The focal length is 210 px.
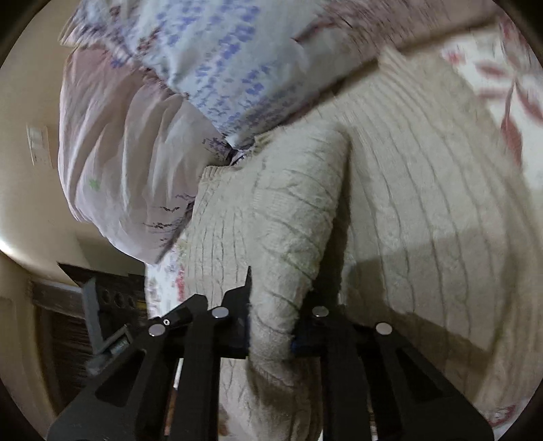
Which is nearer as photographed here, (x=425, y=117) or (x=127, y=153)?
(x=425, y=117)

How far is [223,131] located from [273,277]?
18.6 cm

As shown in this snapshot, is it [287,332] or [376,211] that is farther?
[376,211]

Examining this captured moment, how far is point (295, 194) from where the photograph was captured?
0.10 metres

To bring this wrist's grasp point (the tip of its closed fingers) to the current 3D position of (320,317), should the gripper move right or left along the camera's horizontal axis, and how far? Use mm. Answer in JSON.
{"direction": "right", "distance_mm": 20}

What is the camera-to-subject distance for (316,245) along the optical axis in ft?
0.32

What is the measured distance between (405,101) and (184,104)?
0.24 metres

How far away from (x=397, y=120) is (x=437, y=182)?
52 mm

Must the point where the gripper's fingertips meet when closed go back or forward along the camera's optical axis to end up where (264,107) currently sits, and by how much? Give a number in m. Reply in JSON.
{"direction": "forward", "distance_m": 0.043}

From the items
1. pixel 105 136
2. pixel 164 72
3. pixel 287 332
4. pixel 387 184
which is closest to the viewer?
pixel 287 332

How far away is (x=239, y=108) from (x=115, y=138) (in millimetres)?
187

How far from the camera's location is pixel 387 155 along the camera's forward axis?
0.366 ft

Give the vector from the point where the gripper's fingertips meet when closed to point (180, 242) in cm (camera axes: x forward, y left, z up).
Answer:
(26.0, 18.5, -0.5)

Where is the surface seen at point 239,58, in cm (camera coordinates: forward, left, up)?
(13.0, 2.6, 13.4)

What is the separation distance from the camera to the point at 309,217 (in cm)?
10.0

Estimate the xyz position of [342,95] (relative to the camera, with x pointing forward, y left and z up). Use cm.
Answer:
(14.6, -6.1, 10.7)

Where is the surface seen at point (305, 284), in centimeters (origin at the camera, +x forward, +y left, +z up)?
(9.1, -1.6, -2.9)

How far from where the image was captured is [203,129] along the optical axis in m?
0.23

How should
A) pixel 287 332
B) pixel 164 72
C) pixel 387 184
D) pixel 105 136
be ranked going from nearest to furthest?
pixel 287 332
pixel 387 184
pixel 164 72
pixel 105 136

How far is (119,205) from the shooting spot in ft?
0.93

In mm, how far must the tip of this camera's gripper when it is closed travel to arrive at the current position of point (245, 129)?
154

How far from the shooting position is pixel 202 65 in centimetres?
14.2

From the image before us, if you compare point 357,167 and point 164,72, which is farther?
point 164,72

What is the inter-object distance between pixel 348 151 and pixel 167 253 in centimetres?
46.4

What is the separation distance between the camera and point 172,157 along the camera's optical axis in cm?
24.7

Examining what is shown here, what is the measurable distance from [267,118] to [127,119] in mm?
187

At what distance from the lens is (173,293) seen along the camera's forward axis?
38.8 centimetres
